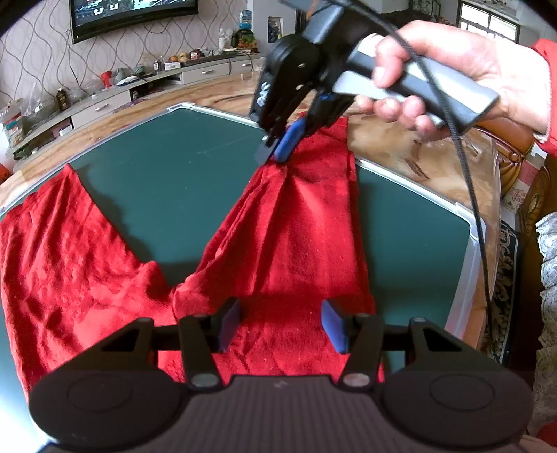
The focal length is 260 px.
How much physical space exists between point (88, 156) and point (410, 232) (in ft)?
1.60

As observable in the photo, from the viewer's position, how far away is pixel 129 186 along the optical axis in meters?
0.27

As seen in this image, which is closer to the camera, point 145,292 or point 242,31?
point 145,292

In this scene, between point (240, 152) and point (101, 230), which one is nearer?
point (101, 230)

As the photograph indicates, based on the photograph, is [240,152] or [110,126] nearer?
[240,152]

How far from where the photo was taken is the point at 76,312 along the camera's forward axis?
0.492 feet

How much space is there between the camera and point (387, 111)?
0.429ft

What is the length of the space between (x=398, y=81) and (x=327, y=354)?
16.6 centimetres

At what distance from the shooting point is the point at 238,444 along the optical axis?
0.125 feet

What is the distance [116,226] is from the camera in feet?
0.72

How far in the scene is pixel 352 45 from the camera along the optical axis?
0.13m

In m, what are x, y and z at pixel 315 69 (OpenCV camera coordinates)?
(0.023, -0.118, 0.150)

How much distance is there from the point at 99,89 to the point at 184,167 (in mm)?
1941

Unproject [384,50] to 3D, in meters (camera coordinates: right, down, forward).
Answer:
(0.056, -0.104, 0.105)

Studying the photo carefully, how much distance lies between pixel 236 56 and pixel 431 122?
7.755 feet

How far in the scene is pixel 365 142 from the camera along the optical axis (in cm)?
38.1

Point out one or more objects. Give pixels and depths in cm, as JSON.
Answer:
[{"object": "red trousers", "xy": [289, 237], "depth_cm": 20.6}, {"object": "wooden tabletop", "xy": [411, 157], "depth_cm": 35.9}, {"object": "dark green board", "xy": [174, 174], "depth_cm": 28.6}]

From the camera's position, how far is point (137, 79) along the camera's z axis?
1402 millimetres
